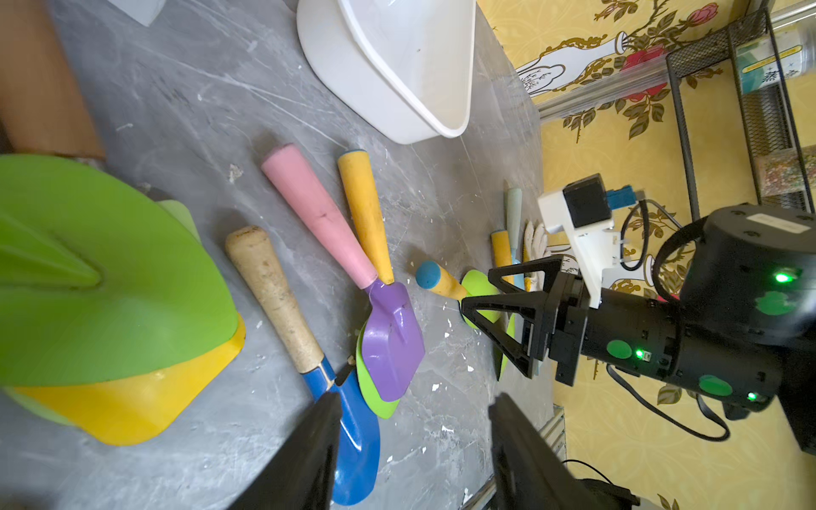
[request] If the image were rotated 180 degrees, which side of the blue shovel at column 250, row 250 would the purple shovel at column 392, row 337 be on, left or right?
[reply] left
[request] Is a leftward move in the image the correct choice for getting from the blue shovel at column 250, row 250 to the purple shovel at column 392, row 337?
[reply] no
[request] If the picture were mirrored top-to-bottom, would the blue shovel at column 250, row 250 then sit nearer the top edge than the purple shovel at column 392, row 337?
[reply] no
